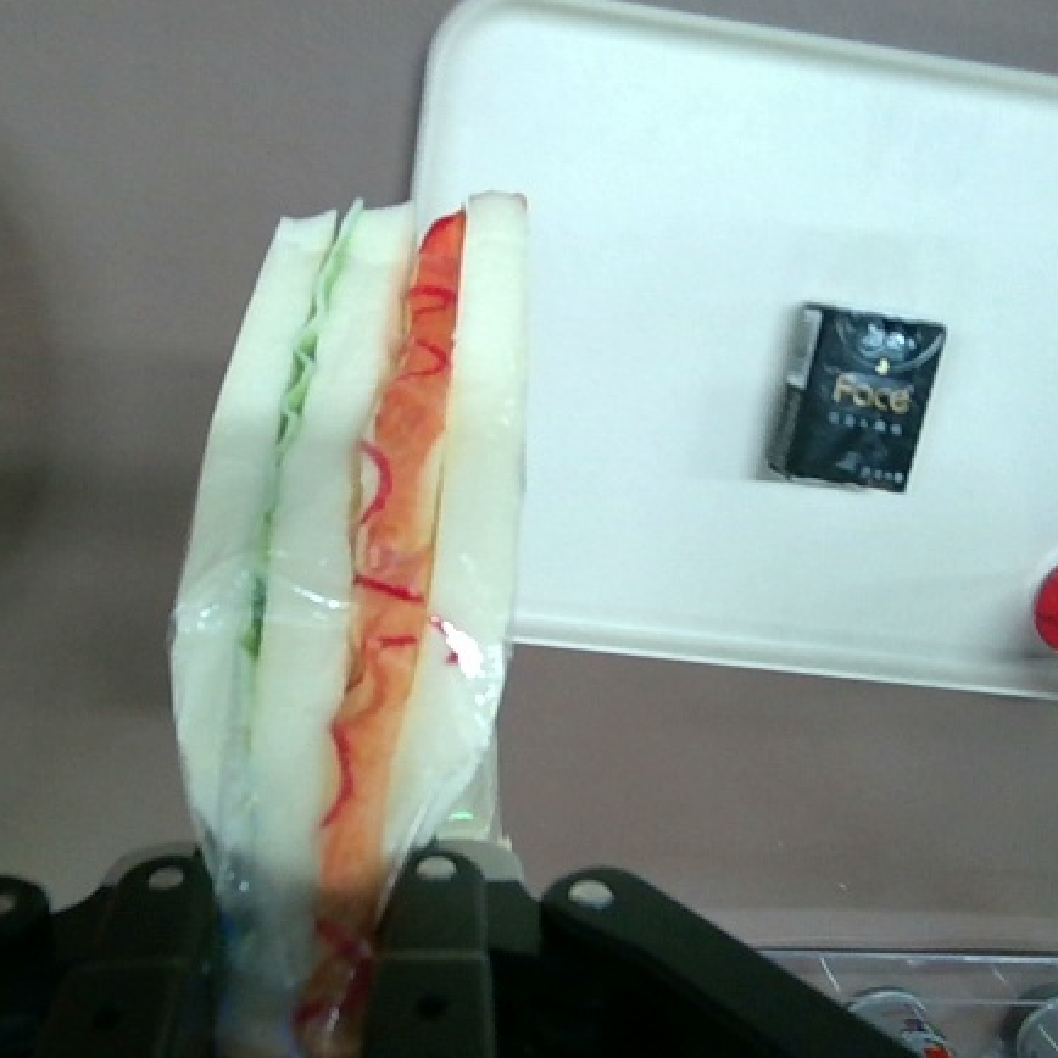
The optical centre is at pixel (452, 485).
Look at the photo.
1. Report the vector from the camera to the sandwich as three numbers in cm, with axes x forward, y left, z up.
13.1, 1.3, -1.8
